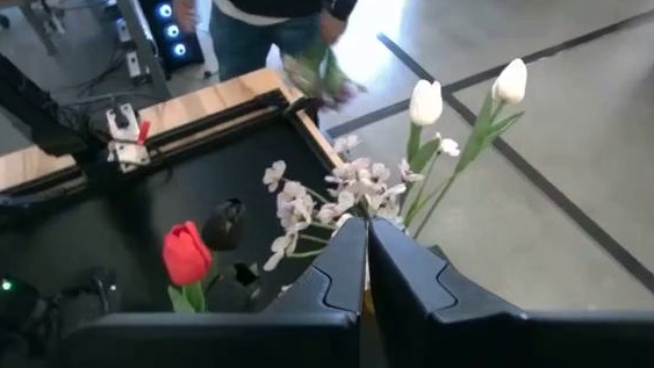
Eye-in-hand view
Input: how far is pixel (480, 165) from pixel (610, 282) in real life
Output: 70 cm.
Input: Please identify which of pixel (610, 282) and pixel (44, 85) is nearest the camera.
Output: Pixel (610, 282).
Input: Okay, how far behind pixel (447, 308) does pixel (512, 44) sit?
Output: 233 cm.
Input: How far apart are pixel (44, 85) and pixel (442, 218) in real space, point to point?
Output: 217 cm.
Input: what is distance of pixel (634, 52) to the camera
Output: 229 cm.
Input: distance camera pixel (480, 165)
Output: 180 cm.
